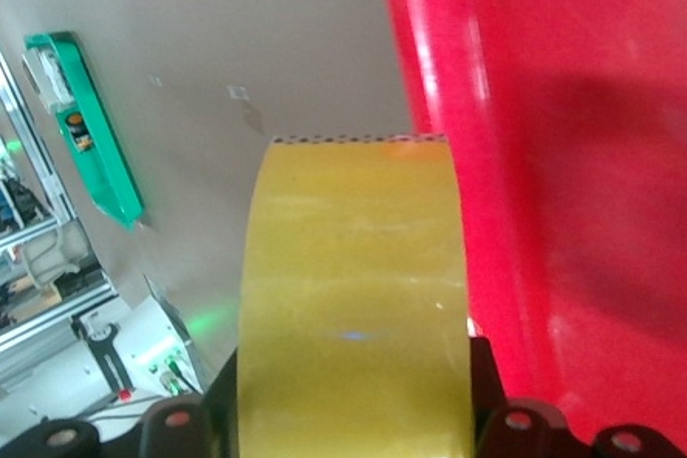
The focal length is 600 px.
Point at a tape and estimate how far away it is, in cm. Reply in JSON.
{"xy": [353, 304], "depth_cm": 12.9}
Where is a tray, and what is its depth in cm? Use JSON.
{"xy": [653, 87], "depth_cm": 21.8}
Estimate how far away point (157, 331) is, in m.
1.135
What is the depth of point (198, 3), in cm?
49.2
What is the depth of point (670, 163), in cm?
22.6
